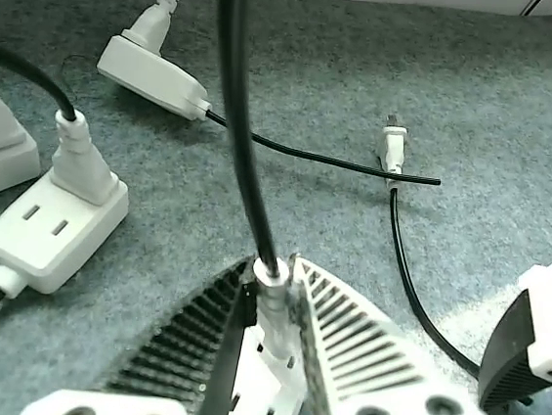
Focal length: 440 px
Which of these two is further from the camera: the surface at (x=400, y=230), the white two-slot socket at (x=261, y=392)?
The surface at (x=400, y=230) is the farther one.

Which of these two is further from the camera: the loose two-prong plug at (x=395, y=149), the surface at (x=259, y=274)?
The loose two-prong plug at (x=395, y=149) is the farther one.

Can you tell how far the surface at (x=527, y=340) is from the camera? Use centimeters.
Somewhere near 14.4 centimeters.

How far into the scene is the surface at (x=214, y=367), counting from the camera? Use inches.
It's 3.6 inches away.

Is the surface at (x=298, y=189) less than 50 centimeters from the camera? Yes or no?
yes

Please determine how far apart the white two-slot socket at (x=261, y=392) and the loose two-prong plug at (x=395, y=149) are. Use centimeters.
approx 15.2 centimeters

